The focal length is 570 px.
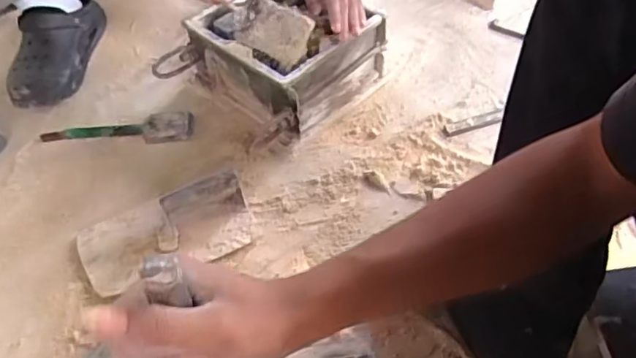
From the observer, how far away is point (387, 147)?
0.875 meters

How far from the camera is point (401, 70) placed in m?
1.001

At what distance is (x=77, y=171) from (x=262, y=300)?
62.8 centimetres

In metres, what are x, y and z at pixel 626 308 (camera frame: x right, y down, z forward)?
(0.314, 0.132, 0.576)

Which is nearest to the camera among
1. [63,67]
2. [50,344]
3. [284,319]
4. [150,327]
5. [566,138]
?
[150,327]

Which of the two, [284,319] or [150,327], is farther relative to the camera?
[284,319]

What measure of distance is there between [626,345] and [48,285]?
677 mm

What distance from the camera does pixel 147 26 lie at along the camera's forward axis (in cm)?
108.5

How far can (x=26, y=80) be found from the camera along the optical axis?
2.942ft

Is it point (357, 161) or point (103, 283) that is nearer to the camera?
point (103, 283)

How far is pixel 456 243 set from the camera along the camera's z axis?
14.29 inches

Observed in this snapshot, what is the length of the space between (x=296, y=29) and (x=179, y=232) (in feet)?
1.076

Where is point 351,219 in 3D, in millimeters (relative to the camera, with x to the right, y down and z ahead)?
(48, 57, 795)

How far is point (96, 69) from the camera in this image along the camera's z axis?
973mm

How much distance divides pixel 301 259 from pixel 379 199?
5.84 inches

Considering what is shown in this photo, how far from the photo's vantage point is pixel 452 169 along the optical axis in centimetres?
84.4

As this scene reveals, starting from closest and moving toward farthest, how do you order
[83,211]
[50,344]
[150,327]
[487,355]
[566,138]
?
1. [150,327]
2. [566,138]
3. [487,355]
4. [50,344]
5. [83,211]

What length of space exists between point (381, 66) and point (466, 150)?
20.8 centimetres

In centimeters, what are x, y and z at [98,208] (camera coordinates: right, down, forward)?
(-30.9, 4.2, 79.8)

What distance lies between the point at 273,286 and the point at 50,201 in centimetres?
61.2

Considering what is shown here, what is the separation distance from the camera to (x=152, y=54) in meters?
1.041

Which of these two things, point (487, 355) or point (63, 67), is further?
point (63, 67)

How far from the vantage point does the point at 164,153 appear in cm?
88.0
